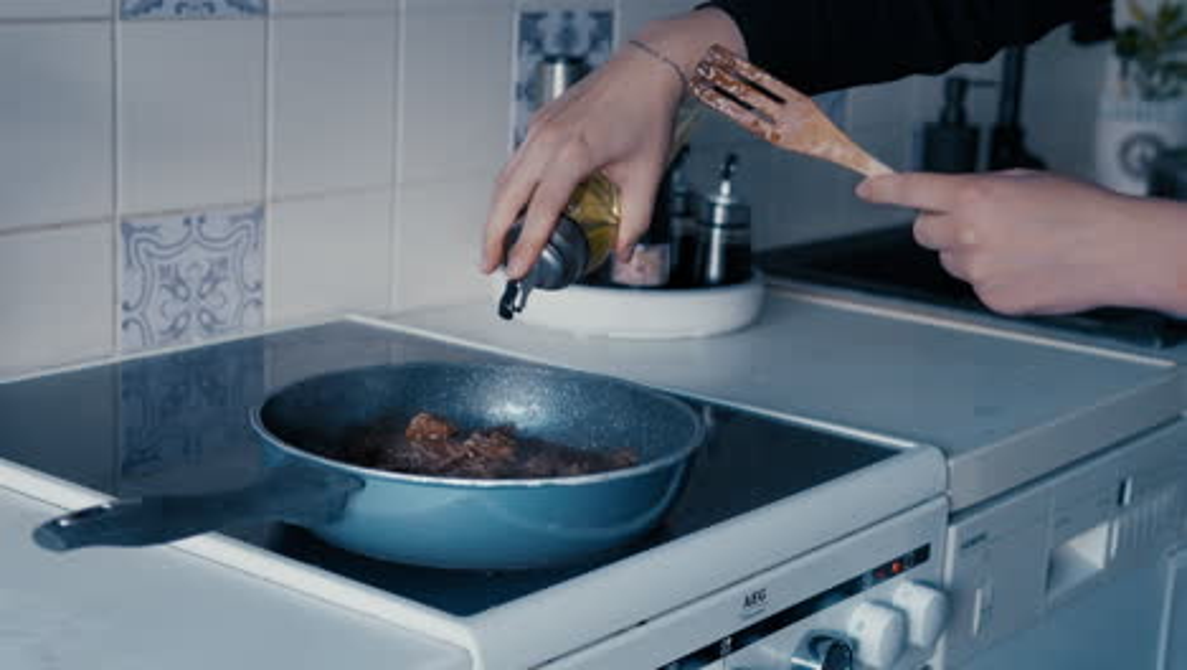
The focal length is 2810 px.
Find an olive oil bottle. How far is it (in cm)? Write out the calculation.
Location: (579, 232)
Endpoints: (503, 315), (696, 107)
Apparent span = √((696 - 503)² + (315 - 107)²) = 284 px
Real span ≈ 19.2 cm
Distance from the camera = focal length · real span / apparent span = 2810 · 19.2 / 284 = 190.0 cm
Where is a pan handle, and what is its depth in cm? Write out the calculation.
Location: (206, 511)
Endpoints: (34, 539), (363, 483)
Apparent span = √((363 - 34)² + (539 - 483)²) = 334 px
Real span ≈ 18.8 cm
Distance from the camera = focal length · real span / apparent span = 2810 · 18.8 / 334 = 158.2 cm
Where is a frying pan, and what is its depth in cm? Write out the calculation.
Location: (419, 496)
Endpoints: (34, 536), (698, 445)
Apparent span = √((698 - 34)² + (536 - 445)²) = 670 px
Real span ≈ 40.1 cm
Distance from the camera = focal length · real span / apparent span = 2810 · 40.1 / 670 = 168.2 cm
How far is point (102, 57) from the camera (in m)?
1.991
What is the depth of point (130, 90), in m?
2.015
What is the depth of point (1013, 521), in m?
2.075
